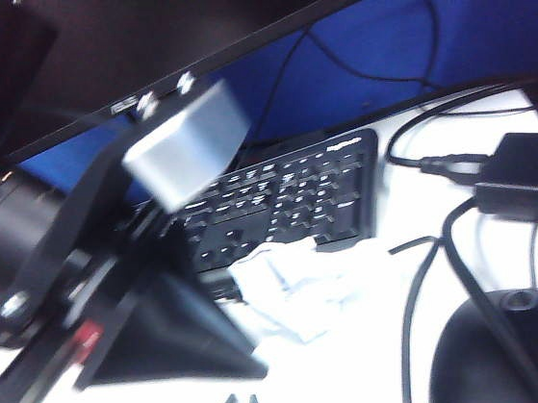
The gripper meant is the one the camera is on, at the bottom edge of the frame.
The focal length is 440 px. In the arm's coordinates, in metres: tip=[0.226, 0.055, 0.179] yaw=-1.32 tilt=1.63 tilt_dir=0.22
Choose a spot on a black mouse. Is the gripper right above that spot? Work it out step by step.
Black mouse: pixel (508, 386)
Going straight down, the gripper lands: below the picture
Offset right in the picture ≈ 0.059 m
Offset up in the picture ≈ 0.042 m
Picture right, in the arm's axes = (cos(yaw), sin(yaw)) = (cos(-1.32), sin(-1.32)) = (0.248, -0.969)
Picture up, in the arm's axes = (-sin(yaw), cos(yaw)) = (0.969, 0.248)
Move = offset right * picture right + offset up * picture up = 0.059 * (0.248, -0.969) + 0.042 * (0.969, 0.248) = (0.055, -0.047) m
New position = tip + move = (0.226, 0.055) + (0.055, -0.047) = (0.281, 0.008) m
Distance to move = sqrt(0.055^2 + (-0.047)^2) = 0.072 m
Lined up (within 0.02 m)? 0.072 >= 0.02, so no
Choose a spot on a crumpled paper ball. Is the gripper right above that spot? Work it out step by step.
Crumpled paper ball: pixel (296, 281)
Going straight down, the gripper lands: below the picture
Offset right in the picture ≈ -0.012 m
Offset up in the picture ≈ 0.129 m
Picture right, in the arm's axes = (cos(yaw), sin(yaw)) = (cos(-1.32), sin(-1.32)) = (0.248, -0.969)
Picture up, in the arm's axes = (-sin(yaw), cos(yaw)) = (0.969, 0.248)
Move = offset right * picture right + offset up * picture up = -0.012 * (0.248, -0.969) + 0.129 * (0.969, 0.248) = (0.122, 0.044) m
New position = tip + move = (0.226, 0.055) + (0.122, 0.044) = (0.348, 0.099) m
Distance to move = sqrt(0.122^2 + 0.044^2) = 0.130 m
Lined up (within 0.02 m)? 0.130 >= 0.02, so no
